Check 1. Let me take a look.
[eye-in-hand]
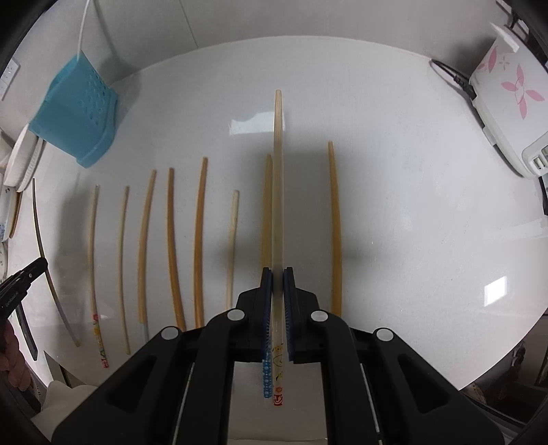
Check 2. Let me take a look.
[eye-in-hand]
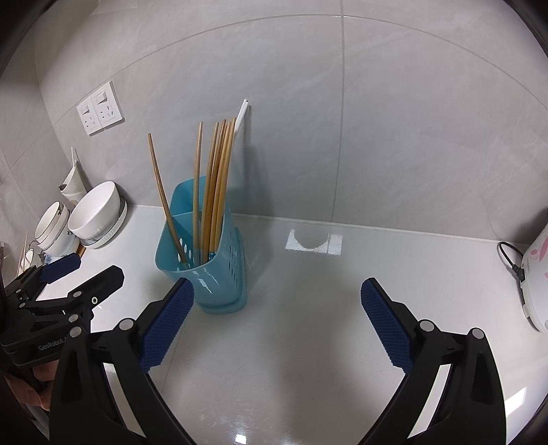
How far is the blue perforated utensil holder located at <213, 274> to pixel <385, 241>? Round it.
29 centimetres
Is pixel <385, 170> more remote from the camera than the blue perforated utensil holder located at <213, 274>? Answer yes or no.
yes
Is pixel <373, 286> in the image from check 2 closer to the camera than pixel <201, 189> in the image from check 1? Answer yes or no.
yes
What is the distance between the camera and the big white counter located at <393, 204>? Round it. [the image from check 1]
18 centimetres
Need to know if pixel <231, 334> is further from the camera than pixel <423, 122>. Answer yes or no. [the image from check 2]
yes
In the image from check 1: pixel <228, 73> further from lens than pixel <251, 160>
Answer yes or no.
yes
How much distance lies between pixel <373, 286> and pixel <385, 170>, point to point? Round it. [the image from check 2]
23 centimetres
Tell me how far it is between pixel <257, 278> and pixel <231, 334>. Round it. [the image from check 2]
10 centimetres
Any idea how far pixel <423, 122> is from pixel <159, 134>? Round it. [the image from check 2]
41 centimetres
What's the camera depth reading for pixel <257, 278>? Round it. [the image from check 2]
32 centimetres
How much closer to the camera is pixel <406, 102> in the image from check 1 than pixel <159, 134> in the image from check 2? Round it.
10 centimetres
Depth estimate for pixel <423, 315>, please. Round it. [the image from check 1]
16 centimetres
